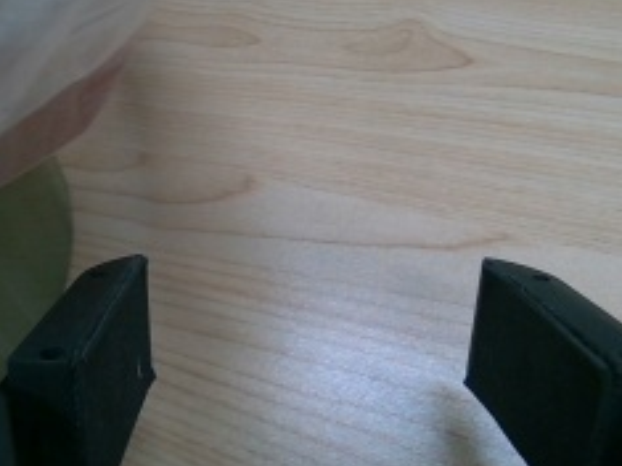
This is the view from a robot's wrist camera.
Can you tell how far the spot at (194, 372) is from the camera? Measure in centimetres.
12.7 centimetres
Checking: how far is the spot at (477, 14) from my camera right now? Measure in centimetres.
19.0 centimetres
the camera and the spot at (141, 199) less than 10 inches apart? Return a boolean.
true
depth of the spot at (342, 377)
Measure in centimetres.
12.5 centimetres
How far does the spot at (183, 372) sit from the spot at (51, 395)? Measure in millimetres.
64 millimetres
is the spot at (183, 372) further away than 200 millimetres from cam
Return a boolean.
false
